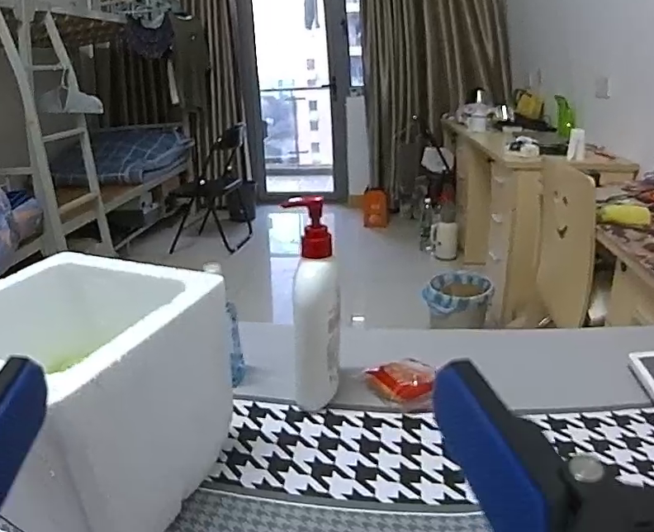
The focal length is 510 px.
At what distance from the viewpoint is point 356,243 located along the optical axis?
3.308 m

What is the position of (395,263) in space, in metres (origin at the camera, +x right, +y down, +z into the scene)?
(0.399, -0.014, 2.950)

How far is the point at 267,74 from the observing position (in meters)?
3.967

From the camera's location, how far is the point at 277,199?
4.285 meters

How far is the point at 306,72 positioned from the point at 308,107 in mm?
297

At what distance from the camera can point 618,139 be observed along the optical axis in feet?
6.250

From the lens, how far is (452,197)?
3.232 m

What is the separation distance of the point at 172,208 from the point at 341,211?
131.7 cm

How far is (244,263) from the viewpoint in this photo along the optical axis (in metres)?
3.007

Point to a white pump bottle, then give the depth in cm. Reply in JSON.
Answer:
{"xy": [317, 321], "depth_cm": 44.9}

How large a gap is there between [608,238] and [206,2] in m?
3.673

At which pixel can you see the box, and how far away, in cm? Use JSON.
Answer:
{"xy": [90, 404], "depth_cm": 24.1}

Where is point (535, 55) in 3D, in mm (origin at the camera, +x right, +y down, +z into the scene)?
(1411, -1309, 2906)

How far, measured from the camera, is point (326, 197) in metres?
4.237

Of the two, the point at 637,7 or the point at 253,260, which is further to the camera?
the point at 253,260

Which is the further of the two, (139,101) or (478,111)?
(139,101)

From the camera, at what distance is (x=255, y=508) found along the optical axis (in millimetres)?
363

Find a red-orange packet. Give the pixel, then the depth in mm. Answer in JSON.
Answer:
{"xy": [401, 377], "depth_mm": 495}

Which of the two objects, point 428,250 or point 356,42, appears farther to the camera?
point 356,42

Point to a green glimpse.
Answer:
(62,363)

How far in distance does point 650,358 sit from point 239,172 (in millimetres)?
3419
